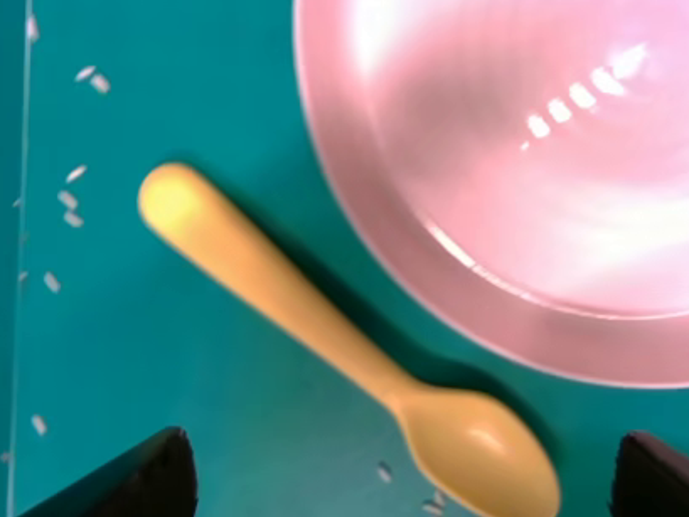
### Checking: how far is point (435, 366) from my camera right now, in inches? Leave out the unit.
6.7

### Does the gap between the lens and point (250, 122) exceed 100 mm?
Yes

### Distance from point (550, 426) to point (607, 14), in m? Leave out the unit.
0.122

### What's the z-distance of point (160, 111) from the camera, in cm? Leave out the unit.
17.4

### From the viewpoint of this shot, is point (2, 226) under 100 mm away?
No

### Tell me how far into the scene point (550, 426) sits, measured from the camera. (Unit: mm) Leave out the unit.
166

